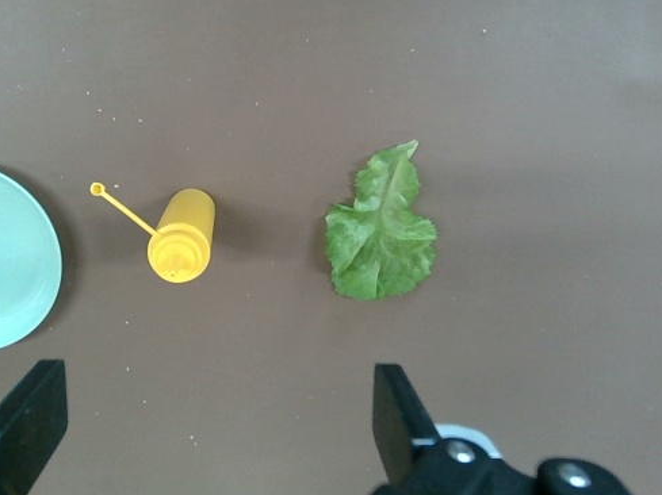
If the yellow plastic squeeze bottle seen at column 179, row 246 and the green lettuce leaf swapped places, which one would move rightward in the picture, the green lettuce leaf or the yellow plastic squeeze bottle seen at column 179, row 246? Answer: the yellow plastic squeeze bottle
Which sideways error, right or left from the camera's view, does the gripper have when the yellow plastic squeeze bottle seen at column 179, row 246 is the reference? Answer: right
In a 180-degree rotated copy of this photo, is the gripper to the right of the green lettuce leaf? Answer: yes
